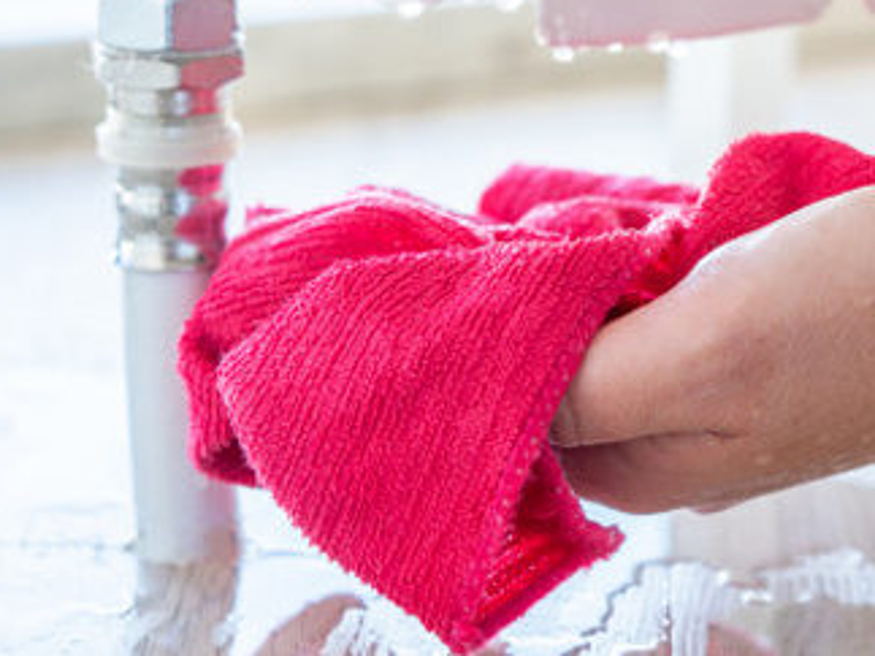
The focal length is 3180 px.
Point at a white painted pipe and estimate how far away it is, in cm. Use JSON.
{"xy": [166, 426], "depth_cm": 72.6}
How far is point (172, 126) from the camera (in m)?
0.696
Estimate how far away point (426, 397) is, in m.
0.638
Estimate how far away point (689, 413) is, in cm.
64.1
